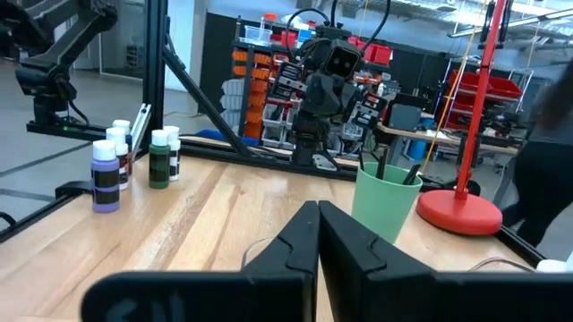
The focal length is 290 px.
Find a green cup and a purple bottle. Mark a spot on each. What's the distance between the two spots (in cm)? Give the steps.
Green cup: pixel (385, 198), depth ≈ 36.4 cm
Purple bottle: pixel (104, 162), depth ≈ 38.2 cm
Offset across the image ≈ 36.8 cm
Depth offset = 38.2 - 36.4 = 1.8 cm
Distance = √(offset across the image² + depth offset²) = √(36.8² + 1.8²) = 36.8 cm
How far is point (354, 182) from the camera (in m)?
0.69
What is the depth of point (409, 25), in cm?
439.0
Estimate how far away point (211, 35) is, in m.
3.50
